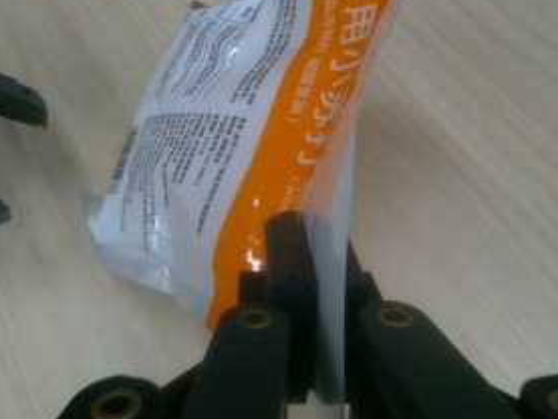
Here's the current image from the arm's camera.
| point column 95, row 101 depth from viewpoint (m) | 0.246 |
| distant one of point column 403, row 115, point column 428, row 339 | point column 403, row 115 |
| nearest to cam (point column 133, row 287|point column 311, row 337) | point column 311, row 337 |
| point column 428, row 339 / point column 95, row 101 distance (m) | 0.234 |
| point column 476, row 210 distance to camera (m) | 0.188 |
| Euclidean point column 403, row 115–point column 514, row 170 (m) | 0.052 |
| point column 514, row 170 depth (from camera) (m) | 0.188 |
| Euclidean distance point column 476, row 210 to point column 311, row 337 (m) | 0.133 |
